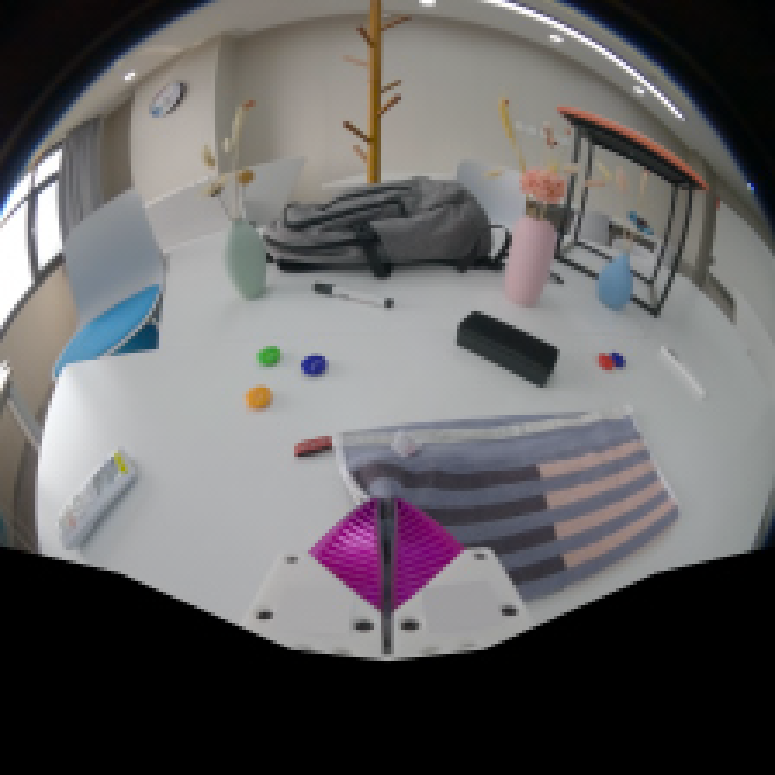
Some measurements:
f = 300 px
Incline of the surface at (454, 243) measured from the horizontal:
87 deg
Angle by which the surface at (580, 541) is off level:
4 deg
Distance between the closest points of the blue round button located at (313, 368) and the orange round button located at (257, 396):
4.8 centimeters
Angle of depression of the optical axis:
45 deg
